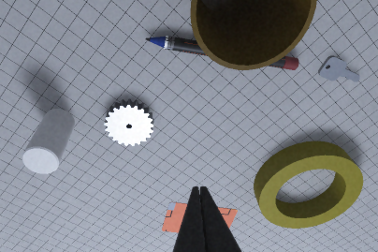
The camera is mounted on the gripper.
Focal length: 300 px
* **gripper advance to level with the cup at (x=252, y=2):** 14 cm
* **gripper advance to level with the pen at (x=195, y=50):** 15 cm
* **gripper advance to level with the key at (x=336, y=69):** 16 cm
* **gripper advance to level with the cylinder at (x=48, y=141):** 10 cm
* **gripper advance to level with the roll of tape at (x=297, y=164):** 14 cm
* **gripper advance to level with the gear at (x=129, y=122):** 14 cm
